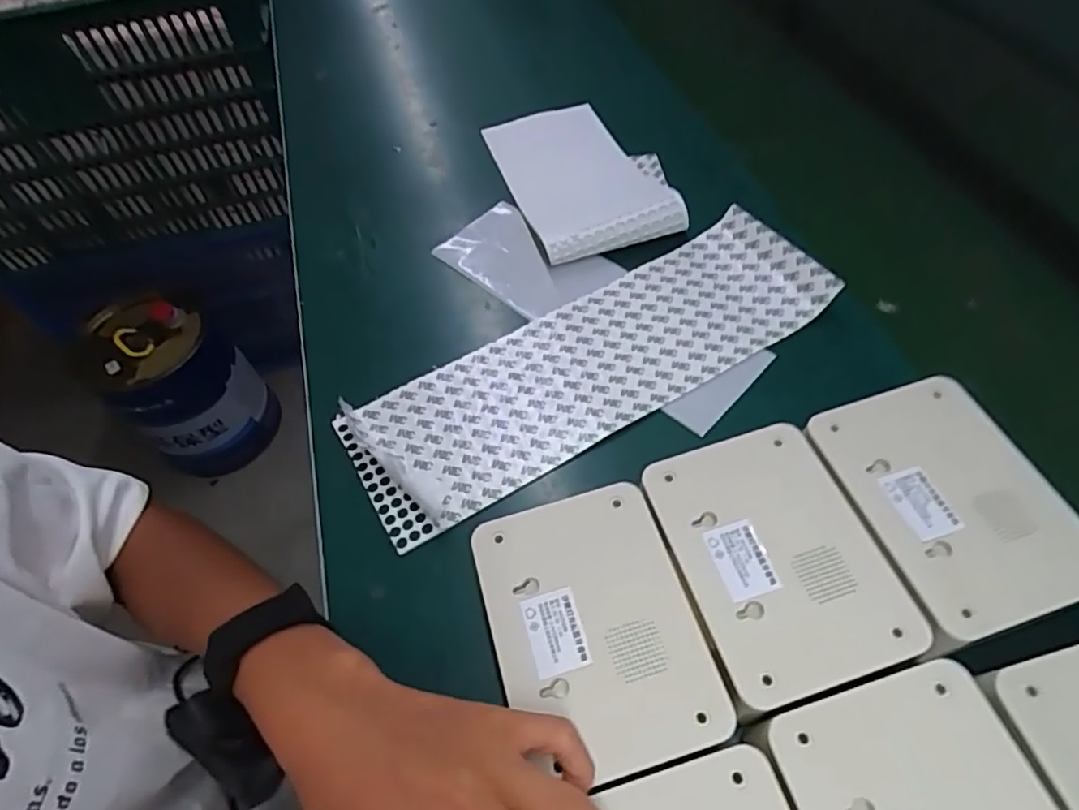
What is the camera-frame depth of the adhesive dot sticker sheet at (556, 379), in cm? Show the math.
Opposite edges: (363, 482), (797, 247)
Real size parallel to the image plane ≈ 37.9 cm
Size in pixels = √((797 − 363)² + (482 − 247)²) = 494 px
Focal length ≈ 600 px
Depth = focal length × real size / size in pixels = 600 × 37.9 / 494 = 46.0 cm
